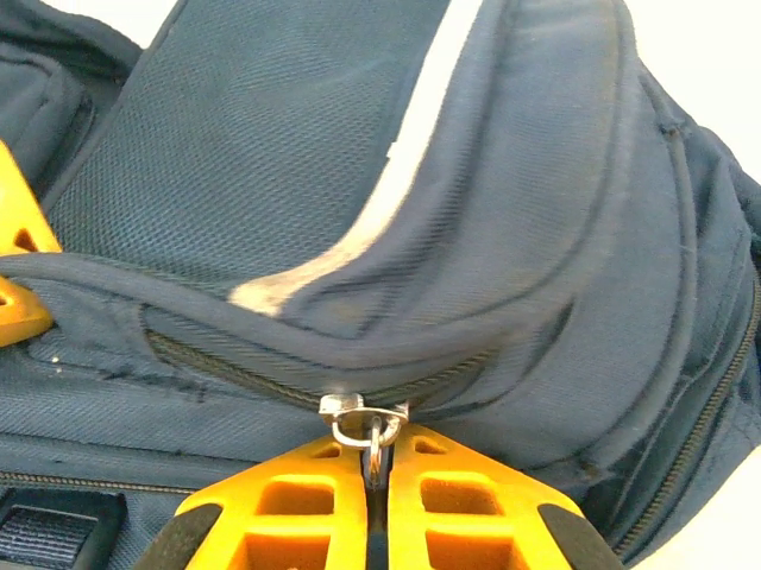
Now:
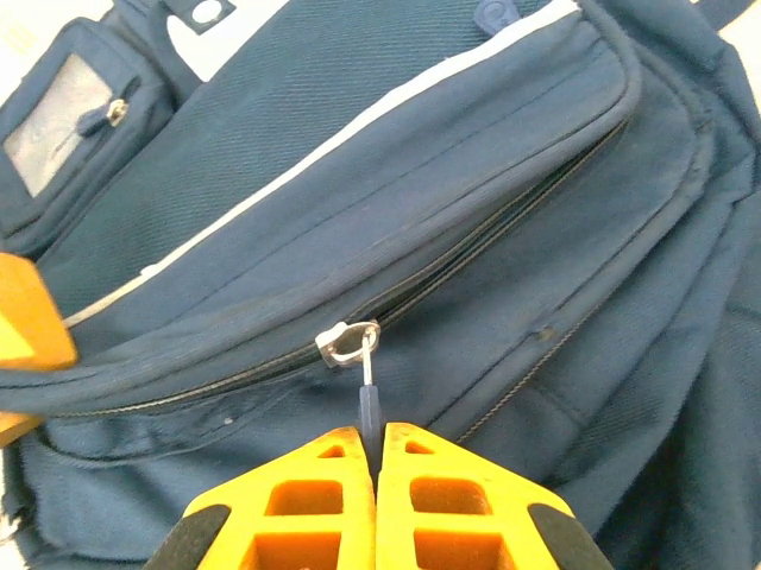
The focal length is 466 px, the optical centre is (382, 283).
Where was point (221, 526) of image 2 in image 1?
on the gripper
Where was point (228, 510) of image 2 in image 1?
on the gripper
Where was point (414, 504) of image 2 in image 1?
on the gripper
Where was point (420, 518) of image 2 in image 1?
on the gripper
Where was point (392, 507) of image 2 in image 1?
on the gripper
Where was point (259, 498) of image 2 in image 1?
on the gripper
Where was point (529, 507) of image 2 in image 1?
on the gripper
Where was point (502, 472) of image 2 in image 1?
on the gripper
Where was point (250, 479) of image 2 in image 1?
on the gripper
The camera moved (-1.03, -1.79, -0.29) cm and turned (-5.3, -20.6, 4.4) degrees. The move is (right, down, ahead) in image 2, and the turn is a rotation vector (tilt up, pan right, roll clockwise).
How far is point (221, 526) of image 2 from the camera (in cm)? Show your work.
Same point in image 1: it moves with the camera, so can't triangulate
Depth by eye ≈ 5.9 cm
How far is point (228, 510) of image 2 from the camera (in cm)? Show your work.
Same point in image 1: it moves with the camera, so can't triangulate
Depth by eye ≈ 6.2 cm
